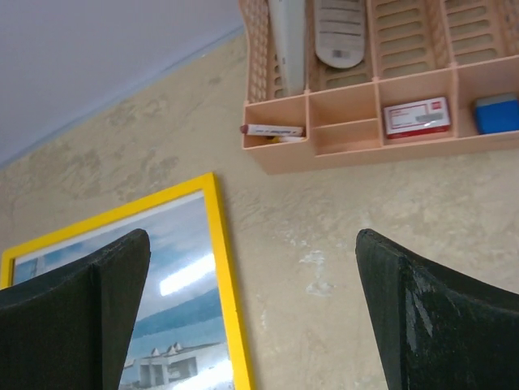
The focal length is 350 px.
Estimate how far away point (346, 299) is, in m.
0.42
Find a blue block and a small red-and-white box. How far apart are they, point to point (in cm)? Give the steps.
Blue block: at (497, 112), depth ≈ 39.8 cm
Small red-and-white box: at (413, 117), depth ≈ 41.8 cm
Gap in the image plane ≈ 8.8 cm
Depth gap = 41.8 − 39.8 = 2.0 cm
Total distance = √(gap in the image plane² + depth gap²) = √(8.8² + 2.0²) = 9.0 cm
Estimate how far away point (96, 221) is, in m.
0.60
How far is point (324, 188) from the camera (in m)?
0.48
